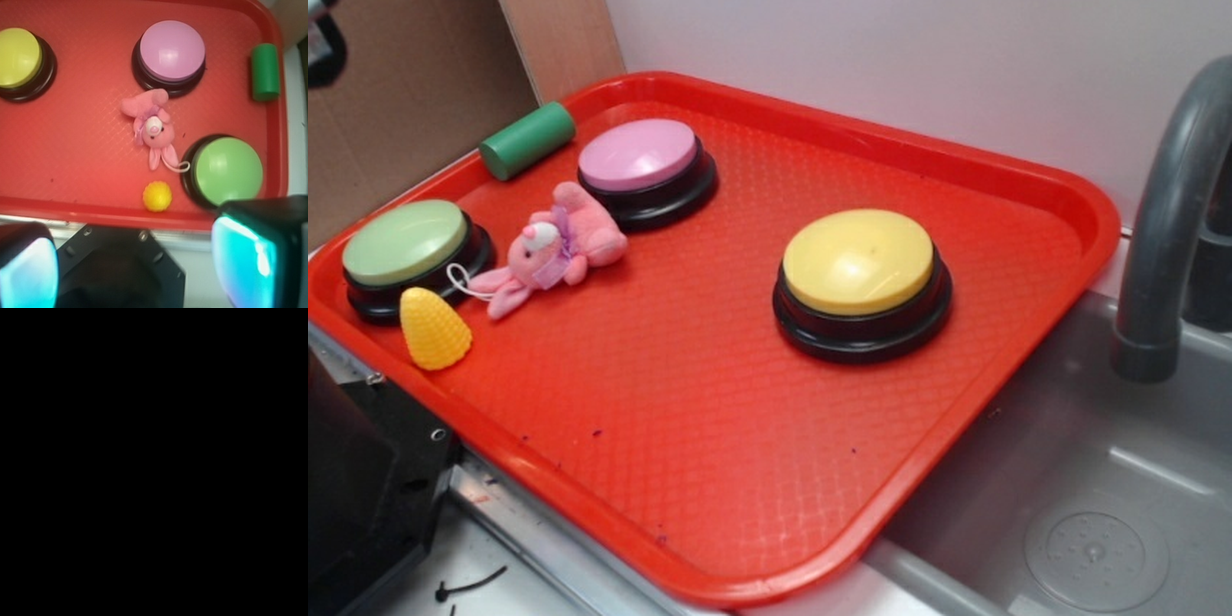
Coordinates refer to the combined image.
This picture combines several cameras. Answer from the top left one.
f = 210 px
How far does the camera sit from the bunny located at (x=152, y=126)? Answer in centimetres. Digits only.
25.2
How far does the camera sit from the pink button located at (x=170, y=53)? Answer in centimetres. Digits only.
25.4
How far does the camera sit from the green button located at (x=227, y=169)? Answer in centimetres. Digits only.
23.3
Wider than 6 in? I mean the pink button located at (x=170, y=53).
no
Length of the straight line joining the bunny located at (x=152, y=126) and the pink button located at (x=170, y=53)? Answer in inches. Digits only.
3.6
